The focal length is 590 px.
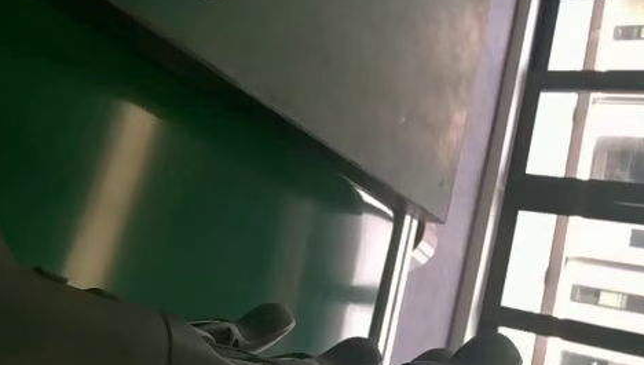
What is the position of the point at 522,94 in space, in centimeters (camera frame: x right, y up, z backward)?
(51.9, 22.7, -150.9)

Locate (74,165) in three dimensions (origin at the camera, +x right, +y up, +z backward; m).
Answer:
(-0.104, 0.007, -0.256)

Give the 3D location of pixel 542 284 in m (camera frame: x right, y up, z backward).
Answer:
(0.598, -0.276, -1.559)

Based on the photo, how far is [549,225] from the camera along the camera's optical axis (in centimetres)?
156.9

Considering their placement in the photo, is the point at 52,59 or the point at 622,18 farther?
the point at 622,18

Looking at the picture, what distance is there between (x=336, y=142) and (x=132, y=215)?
0.445 feet

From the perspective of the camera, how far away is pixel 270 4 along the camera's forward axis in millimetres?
311

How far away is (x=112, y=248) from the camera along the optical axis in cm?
27.4

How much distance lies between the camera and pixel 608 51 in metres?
1.524

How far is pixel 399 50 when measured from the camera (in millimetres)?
424

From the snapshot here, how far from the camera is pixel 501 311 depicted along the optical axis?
1586 millimetres

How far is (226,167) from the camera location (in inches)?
12.82

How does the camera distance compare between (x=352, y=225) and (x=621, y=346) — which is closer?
(x=352, y=225)

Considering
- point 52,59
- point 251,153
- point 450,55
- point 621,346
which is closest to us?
point 52,59

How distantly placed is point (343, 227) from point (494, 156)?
1.104m

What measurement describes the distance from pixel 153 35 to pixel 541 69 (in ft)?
4.852

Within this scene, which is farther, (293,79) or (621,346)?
(621,346)

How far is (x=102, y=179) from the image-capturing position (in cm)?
26.8

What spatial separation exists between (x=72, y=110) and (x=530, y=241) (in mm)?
1507

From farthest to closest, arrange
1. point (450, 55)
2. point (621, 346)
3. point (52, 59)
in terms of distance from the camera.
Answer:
1. point (621, 346)
2. point (450, 55)
3. point (52, 59)

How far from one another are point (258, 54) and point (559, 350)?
4.782 feet

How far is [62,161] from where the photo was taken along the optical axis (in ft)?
0.826

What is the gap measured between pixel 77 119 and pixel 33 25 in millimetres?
40
